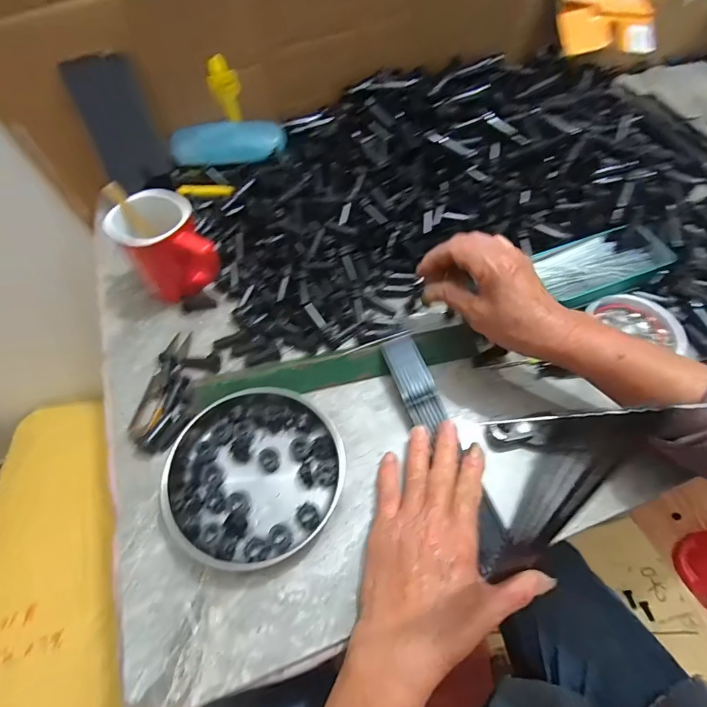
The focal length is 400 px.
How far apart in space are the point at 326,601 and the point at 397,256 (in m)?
0.34

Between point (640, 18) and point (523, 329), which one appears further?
point (640, 18)

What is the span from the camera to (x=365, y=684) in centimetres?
24.6

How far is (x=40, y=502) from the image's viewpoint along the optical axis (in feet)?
2.48

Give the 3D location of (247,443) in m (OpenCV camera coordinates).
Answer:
(-0.094, 0.080, 0.360)

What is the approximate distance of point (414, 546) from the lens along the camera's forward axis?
11.30 inches

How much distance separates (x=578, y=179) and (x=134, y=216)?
52.7 cm

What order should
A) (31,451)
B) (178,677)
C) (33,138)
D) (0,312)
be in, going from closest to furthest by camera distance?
(178,677) → (33,138) → (31,451) → (0,312)

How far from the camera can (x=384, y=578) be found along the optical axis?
0.920 feet

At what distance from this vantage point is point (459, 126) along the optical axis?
549mm

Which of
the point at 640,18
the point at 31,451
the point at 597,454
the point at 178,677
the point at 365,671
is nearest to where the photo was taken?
the point at 365,671

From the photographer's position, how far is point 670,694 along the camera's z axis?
1.358ft

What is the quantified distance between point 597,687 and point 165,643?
1.438 feet

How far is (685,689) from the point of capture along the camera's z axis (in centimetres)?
41.6

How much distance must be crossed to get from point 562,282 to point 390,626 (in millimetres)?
366

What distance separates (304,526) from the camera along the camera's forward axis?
1.045 feet

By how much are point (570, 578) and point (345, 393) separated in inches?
14.77

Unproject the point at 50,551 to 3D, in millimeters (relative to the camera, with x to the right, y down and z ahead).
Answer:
(-541, 353, 721)

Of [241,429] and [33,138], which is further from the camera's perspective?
[33,138]

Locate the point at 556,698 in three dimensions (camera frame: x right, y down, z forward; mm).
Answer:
(219, 371, 435)

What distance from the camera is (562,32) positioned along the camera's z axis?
584 millimetres

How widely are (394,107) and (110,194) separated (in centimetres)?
37.6

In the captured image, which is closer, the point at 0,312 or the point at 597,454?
the point at 597,454
